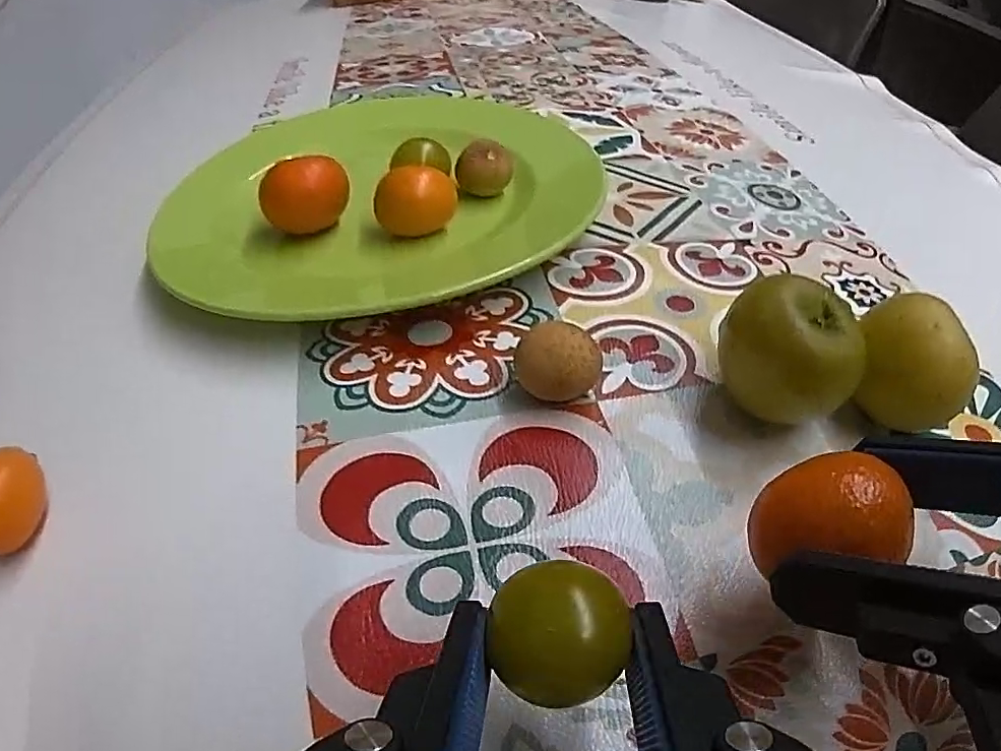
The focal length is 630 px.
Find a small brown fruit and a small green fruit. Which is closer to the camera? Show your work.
Small brown fruit: at (558, 364), depth ~ 18.9 cm
Small green fruit: at (558, 634), depth ~ 10.7 cm
Comparison: 10.7 < 18.9
Closer to the camera: small green fruit
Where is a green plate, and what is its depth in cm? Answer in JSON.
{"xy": [360, 270], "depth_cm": 23.6}
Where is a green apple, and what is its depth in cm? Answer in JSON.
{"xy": [789, 348], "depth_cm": 17.3}
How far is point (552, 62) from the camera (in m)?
0.457
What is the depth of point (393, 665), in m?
0.147
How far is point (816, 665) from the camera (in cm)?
15.2
